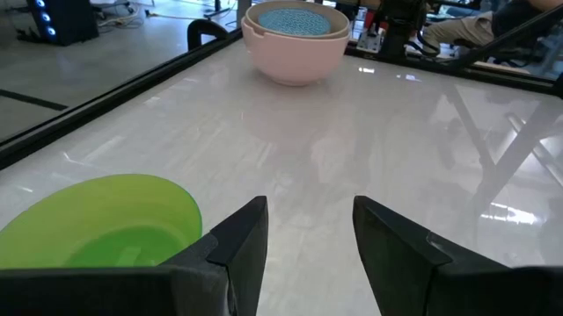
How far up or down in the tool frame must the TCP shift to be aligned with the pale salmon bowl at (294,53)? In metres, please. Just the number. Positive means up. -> 0.061
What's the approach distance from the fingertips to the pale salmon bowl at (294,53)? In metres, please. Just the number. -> 0.364
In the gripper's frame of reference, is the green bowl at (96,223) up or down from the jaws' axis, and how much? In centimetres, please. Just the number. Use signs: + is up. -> -6.5
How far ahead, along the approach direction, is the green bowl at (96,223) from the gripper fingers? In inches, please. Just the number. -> 3.6
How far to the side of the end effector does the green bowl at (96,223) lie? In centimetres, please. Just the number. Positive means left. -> 15.6
